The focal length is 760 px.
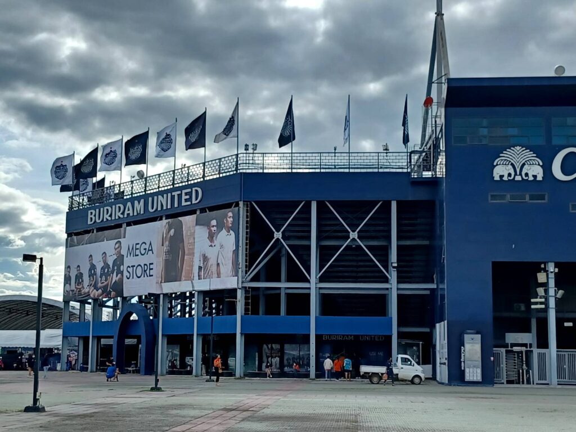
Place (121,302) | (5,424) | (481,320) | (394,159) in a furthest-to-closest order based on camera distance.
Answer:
(121,302) > (394,159) > (481,320) > (5,424)

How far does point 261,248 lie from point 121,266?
13903 millimetres

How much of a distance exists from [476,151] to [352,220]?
1289 cm

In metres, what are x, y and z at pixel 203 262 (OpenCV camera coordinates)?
(-6.80, 3.77, 61.31)

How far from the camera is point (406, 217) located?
5900cm

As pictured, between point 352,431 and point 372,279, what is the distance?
42.2 metres

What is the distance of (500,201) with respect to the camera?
165 feet

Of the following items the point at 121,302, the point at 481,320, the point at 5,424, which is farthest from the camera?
the point at 121,302

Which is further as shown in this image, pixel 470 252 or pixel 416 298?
pixel 416 298

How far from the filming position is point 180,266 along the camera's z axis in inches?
2493

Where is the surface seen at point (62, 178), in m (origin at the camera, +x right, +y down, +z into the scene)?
(-21.55, -3.58, 73.06)

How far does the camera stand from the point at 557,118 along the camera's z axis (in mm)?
50438

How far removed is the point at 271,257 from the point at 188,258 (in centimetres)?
721

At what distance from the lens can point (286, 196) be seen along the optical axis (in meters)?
57.9

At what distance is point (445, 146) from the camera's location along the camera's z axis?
50938 mm

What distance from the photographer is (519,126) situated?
166ft

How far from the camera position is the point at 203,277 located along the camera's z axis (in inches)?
2402

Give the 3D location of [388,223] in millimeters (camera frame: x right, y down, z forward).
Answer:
(7822, 588, 59156)

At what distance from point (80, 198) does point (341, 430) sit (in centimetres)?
6194

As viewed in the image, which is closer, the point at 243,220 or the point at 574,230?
the point at 574,230

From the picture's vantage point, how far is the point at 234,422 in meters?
22.3

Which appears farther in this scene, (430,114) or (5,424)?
(430,114)

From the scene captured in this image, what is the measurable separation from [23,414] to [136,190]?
46769 mm
